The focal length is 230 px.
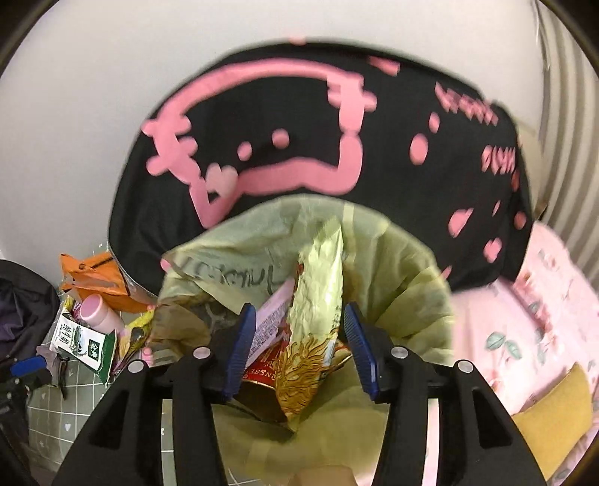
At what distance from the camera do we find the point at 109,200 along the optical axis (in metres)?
0.306

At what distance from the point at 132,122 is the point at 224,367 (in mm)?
387

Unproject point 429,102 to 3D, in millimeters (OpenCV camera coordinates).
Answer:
(225, -258, 293)

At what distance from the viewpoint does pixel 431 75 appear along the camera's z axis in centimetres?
32.5

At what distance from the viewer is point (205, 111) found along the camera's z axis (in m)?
0.245

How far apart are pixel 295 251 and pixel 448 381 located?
0.529 ft

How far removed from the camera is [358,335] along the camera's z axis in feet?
0.303

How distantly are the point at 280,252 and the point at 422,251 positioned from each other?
120 millimetres

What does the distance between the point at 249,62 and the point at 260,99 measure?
74 mm

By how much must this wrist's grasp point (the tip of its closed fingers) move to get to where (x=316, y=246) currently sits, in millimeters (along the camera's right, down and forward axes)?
(12, -41, 56)

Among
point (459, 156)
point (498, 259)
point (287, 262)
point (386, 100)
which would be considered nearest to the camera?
point (287, 262)

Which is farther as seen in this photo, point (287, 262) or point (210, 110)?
point (210, 110)

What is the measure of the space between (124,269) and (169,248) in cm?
6.9

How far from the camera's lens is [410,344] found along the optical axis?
0.456 ft

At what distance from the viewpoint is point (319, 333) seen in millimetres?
157

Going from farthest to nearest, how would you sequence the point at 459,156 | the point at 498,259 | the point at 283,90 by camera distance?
the point at 498,259 > the point at 459,156 > the point at 283,90

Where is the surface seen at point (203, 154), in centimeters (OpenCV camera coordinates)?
(-12.7, -12.8, 26.8)

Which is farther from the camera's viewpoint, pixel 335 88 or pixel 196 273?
pixel 335 88

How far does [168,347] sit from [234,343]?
83 mm

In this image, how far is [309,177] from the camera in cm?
27.0

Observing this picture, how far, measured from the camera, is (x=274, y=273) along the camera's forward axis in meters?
0.215

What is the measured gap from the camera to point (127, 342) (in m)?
0.217

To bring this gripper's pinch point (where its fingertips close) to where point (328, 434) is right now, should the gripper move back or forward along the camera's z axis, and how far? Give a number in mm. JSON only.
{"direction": "back", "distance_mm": 39}

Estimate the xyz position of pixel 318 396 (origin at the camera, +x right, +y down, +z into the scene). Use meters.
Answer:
(0.013, 0.104, 0.143)

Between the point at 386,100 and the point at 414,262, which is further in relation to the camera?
the point at 386,100

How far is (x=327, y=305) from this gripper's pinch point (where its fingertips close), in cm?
3.9

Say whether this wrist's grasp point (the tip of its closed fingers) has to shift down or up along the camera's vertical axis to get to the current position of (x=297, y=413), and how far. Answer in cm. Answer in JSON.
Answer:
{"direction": "down", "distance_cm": 8.2}
